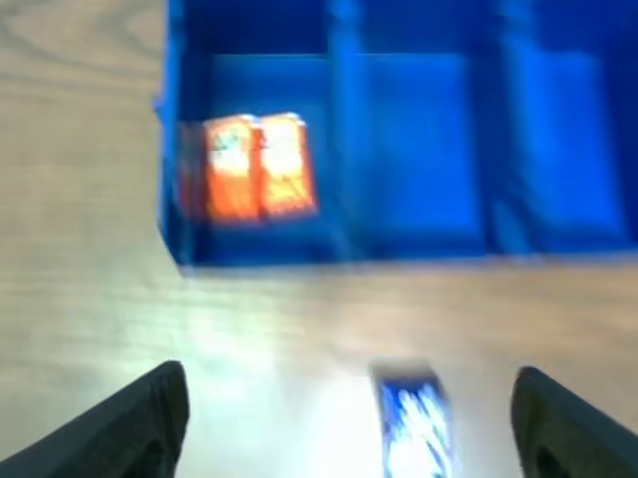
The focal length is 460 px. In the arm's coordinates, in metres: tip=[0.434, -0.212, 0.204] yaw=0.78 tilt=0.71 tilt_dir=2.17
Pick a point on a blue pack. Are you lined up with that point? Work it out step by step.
Blue pack: pixel (410, 420)
Going straight down, the gripper lands at: (311, 352)
Offset right in the image ≈ 0.058 m
Offset up in the image ≈ -0.036 m
Image right, in the arm's axes = (cos(yaw), sin(yaw)) = (cos(0.78), sin(0.78)) = (0.711, 0.703)
Image up, in the arm's axes = (-sin(yaw), cos(yaw)) = (-0.703, 0.711)
Move = offset right * image right + offset up * image up = 0.058 * (0.711, 0.703) + (-0.036) * (-0.703, 0.711) = (0.067, 0.015) m
Goal = tip + move = (0.434, -0.212) + (0.067, 0.015) = (0.501, -0.197) m
Distance to move = sqrt(0.067^2 + 0.015^2) = 0.069 m
Lined up (within 0.02 m)? 0.069 >= 0.02, so no
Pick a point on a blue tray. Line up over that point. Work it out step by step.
Blue tray: pixel (435, 138)
Going straight down, the gripper lands at: (311, 352)
Offset right in the image ≈ 0.083 m
Offset up in the image ≈ 0.152 m
Image right, in the arm's axes = (cos(yaw), sin(yaw)) = (cos(0.78), sin(0.78)) = (0.711, 0.703)
Image up, in the arm's axes = (-sin(yaw), cos(yaw)) = (-0.703, 0.711)
Move = offset right * image right + offset up * image up = 0.083 * (0.711, 0.703) + 0.152 * (-0.703, 0.711) = (-0.048, 0.166) m
Goal = tip + move = (0.434, -0.212) + (-0.048, 0.166) = (0.386, -0.046) m
Distance to move = sqrt((-0.048)^2 + 0.166^2) = 0.173 m
Lined up already (within 0.02 m)? 0.173 >= 0.02, so no
